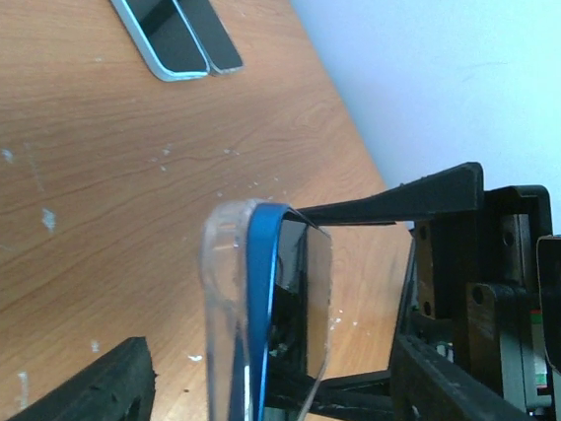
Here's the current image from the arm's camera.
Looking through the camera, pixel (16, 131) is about 20 cm away.
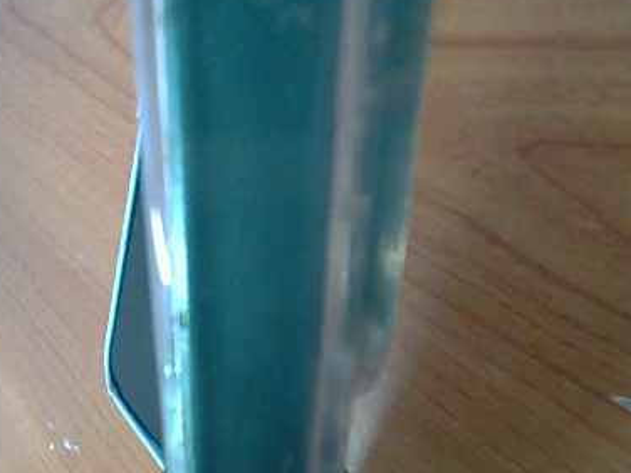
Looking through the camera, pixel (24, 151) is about 28 cm away.
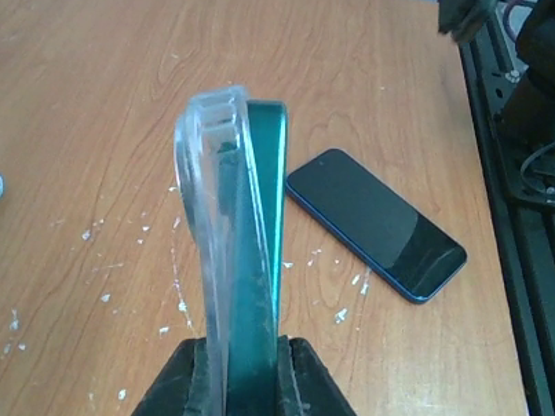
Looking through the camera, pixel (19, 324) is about 34 cm away.
